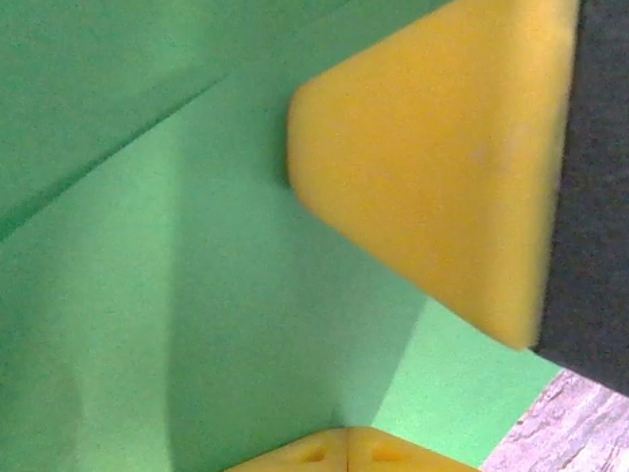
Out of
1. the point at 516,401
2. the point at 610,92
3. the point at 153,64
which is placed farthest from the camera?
the point at 516,401

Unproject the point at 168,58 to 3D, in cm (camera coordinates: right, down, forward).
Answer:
(-1.7, -2.1, 6.4)

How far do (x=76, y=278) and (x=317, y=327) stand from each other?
1.45 inches

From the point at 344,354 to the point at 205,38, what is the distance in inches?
2.07

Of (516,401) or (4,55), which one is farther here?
(516,401)

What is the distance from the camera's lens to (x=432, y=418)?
0.347ft

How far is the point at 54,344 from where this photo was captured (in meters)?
0.062

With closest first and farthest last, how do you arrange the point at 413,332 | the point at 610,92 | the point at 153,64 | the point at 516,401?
the point at 610,92, the point at 153,64, the point at 413,332, the point at 516,401

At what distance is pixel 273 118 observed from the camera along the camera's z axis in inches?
2.86

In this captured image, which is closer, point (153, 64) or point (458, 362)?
point (153, 64)

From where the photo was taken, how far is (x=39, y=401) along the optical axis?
62 millimetres

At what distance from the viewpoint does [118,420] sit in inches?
2.68

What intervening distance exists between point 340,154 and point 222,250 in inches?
0.85

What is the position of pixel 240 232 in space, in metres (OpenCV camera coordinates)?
(-0.010, 0.000, 0.073)

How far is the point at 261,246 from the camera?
75mm

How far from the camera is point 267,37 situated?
0.231ft

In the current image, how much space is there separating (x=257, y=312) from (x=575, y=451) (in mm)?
121

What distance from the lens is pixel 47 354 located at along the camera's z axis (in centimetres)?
6.1

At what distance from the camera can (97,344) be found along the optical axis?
6.5cm

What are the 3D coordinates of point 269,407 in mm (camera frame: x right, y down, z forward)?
(-7, 27, 81)

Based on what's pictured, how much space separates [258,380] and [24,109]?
0.154 ft

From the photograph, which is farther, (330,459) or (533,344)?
(330,459)
